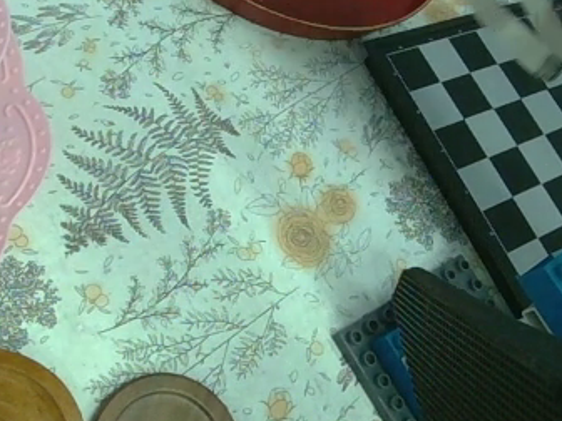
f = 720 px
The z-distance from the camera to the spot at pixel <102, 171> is 458 mm.
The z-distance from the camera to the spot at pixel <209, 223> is 477 mm.
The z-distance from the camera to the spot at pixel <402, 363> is 468 mm.
